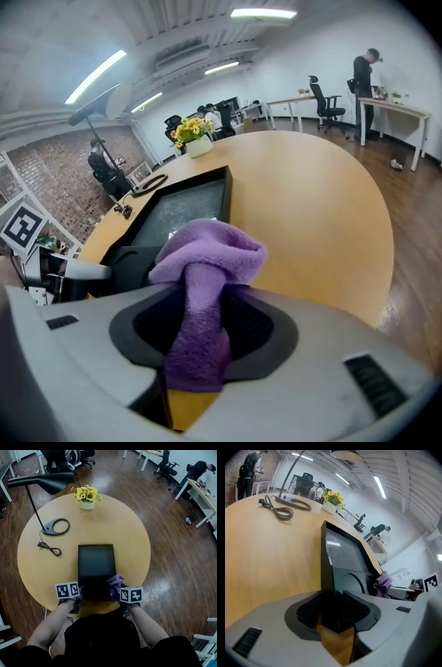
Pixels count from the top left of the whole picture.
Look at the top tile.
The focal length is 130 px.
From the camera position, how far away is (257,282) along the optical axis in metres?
0.128

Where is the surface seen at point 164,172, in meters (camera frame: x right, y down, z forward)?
(-0.292, -0.257, 0.615)

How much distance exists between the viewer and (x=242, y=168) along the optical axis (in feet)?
1.042

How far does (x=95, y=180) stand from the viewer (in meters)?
1.969

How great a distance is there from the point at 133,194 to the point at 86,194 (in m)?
2.492

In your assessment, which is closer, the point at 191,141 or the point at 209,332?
the point at 209,332

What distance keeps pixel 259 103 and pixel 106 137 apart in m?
5.403

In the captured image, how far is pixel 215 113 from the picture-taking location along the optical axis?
2.252m

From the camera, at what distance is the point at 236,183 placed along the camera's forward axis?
0.278 meters

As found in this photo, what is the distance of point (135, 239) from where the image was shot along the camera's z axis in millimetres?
255

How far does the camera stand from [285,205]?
0.615 ft

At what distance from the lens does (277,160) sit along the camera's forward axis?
28.8 centimetres

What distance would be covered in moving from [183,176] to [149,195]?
0.493ft

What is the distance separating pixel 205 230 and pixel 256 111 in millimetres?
6055

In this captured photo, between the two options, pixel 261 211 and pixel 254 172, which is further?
pixel 254 172

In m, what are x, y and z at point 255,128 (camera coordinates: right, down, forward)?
(1.189, -3.025, 3.719)

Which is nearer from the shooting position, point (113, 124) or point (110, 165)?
point (110, 165)

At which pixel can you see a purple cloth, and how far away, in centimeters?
(205, 284), 9.0 centimeters
